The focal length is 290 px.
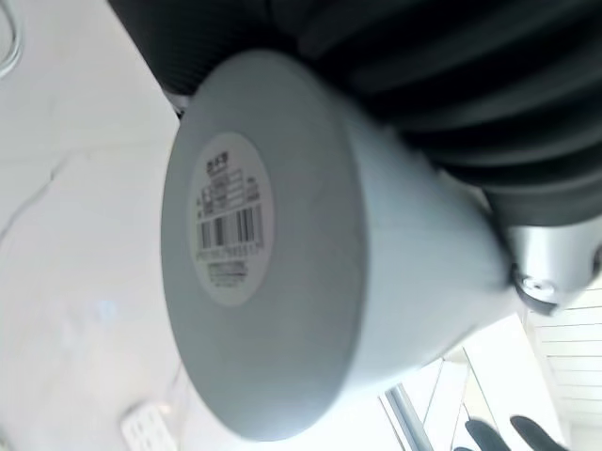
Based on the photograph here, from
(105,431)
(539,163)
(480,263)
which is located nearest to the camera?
(539,163)

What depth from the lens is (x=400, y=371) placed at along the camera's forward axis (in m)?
0.069

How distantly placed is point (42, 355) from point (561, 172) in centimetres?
75.6

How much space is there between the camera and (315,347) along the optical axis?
0.202ft

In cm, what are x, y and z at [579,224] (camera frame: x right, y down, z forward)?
(7.1, -0.4, 7.5)

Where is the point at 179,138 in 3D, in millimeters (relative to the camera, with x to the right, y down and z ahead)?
(-37, -30, 85)

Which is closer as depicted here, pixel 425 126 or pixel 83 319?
pixel 425 126

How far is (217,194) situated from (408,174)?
4.5 centimetres

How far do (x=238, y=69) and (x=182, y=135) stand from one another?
0.029 meters

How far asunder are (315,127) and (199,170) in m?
0.036

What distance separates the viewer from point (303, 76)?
0.185 feet

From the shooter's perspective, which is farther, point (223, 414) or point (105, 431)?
point (105, 431)

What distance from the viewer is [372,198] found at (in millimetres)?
54

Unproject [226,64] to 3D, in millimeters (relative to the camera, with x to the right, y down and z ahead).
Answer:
(-19, -40, 67)

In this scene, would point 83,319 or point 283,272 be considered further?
point 83,319

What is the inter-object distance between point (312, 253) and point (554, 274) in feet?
0.267

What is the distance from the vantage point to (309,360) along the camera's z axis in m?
0.063

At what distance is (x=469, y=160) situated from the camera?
2.46 inches

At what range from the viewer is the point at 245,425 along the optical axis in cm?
7.0

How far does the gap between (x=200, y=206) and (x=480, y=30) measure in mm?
67

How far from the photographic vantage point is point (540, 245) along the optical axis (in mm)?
83

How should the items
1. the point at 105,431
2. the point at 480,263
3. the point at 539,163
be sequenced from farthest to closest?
the point at 105,431 → the point at 480,263 → the point at 539,163

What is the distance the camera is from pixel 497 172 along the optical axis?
0.215 ft
